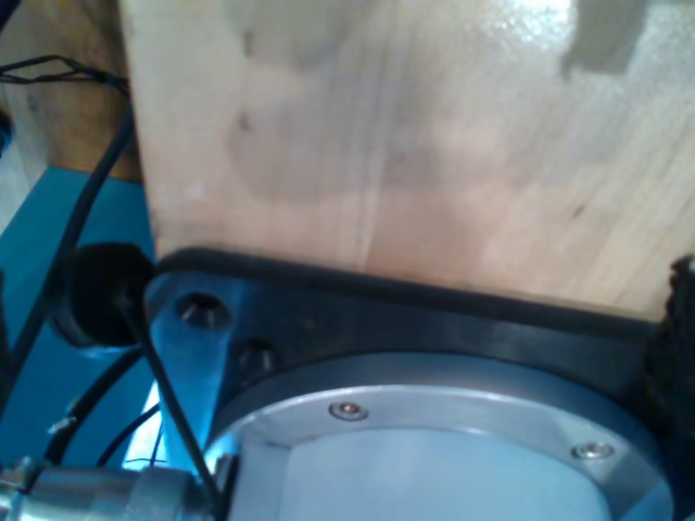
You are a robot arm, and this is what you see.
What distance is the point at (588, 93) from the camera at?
103 millimetres
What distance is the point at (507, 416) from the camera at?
141 millimetres
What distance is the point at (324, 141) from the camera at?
114 millimetres
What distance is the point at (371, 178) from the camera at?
119 millimetres
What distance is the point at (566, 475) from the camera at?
151 millimetres
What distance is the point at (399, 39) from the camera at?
99 millimetres
